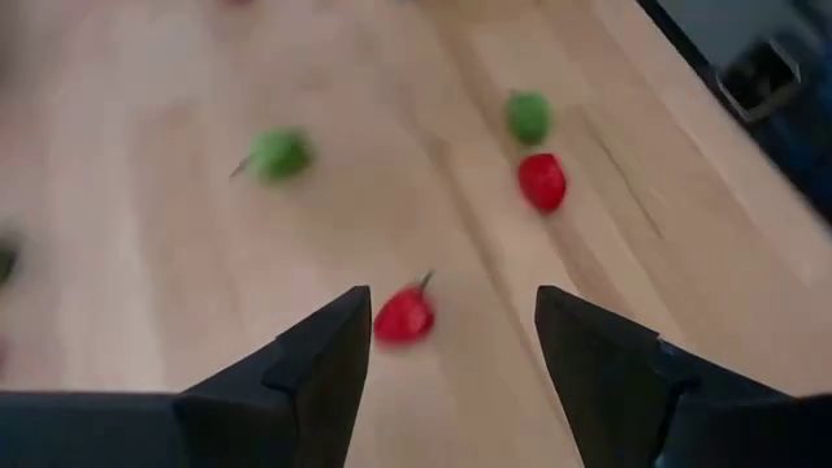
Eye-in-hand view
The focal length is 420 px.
**Question:** Give me the fingertip distance to the small red pepper seen at (403,325). (Unit: centimetres)
**Answer:** 11.7 cm

